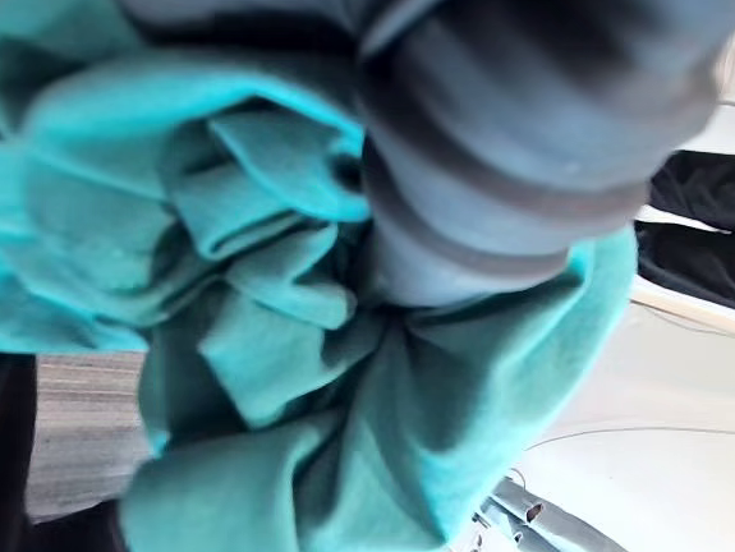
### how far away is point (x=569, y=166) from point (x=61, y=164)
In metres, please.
0.095

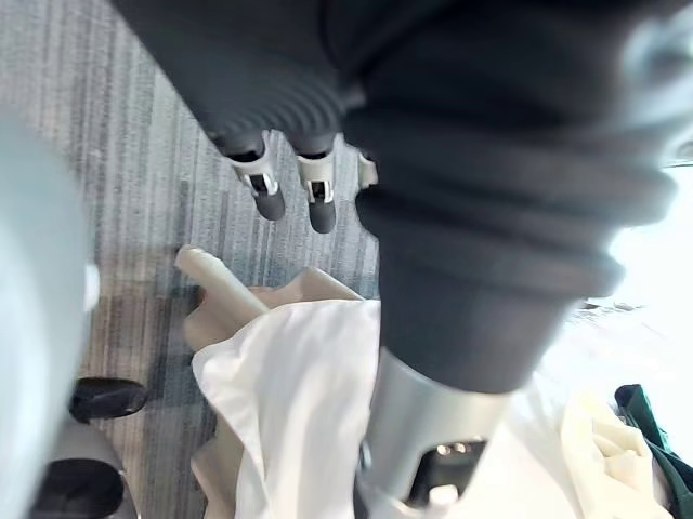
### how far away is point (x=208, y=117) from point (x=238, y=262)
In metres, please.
0.656

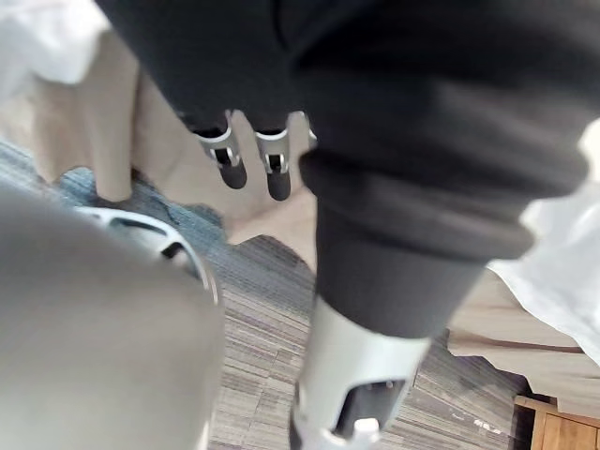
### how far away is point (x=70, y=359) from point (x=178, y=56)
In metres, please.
0.121

